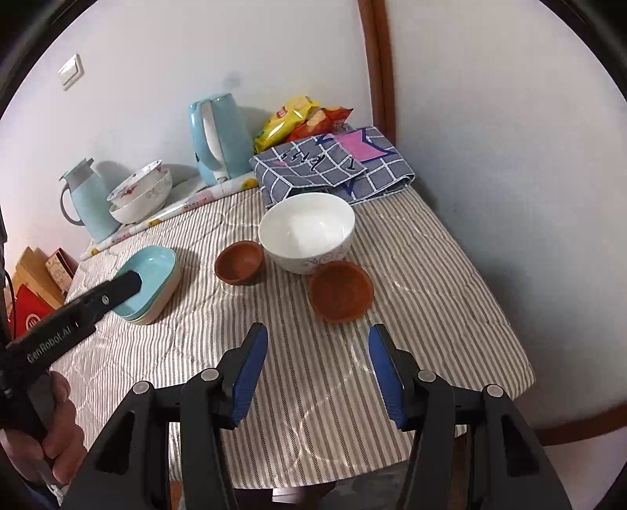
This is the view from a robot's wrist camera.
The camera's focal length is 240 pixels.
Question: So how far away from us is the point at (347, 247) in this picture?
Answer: 28.2 cm

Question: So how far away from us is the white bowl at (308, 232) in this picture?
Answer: 33.8 cm

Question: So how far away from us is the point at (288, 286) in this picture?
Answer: 31.2 cm

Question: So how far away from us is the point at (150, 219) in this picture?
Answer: 45.3 cm

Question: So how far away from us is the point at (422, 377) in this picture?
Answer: 7.4 cm

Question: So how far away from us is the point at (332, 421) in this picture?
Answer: 20.4 cm

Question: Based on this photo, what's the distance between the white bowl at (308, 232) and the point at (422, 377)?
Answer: 28.3 cm

